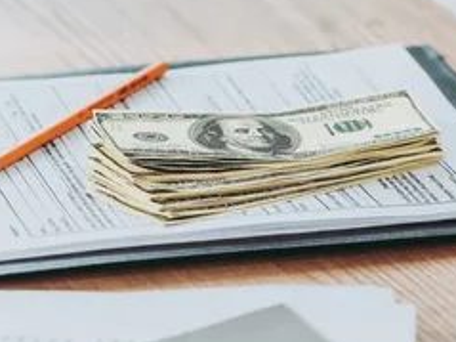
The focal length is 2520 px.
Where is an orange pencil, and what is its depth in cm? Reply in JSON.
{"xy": [73, 119], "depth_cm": 110.5}
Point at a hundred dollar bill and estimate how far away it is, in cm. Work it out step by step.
Position in the image: (256, 180)
Edges: (92, 176), (439, 157)
Size in the image = sqrt((439 - 92)^2 + (176 - 157)^2) = 348 px
True size ≈ 14.3 cm
Distance from the camera = focal length * true size / size in the image = 2520 * 14.3 / 348 = 103.6 cm
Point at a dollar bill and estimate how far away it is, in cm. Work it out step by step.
Position in the image: (252, 153)
Edges: (88, 169), (435, 138)
Size in the image = sqrt((435 - 88)^2 + (169 - 138)^2) = 348 px
True size ≈ 14.6 cm
Distance from the camera = focal length * true size / size in the image = 2520 * 14.6 / 348 = 105.7 cm
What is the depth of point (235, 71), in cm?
116.2
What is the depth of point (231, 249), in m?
1.011
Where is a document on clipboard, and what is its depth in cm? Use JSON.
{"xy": [52, 190], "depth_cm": 105.3}
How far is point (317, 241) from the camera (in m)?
1.017
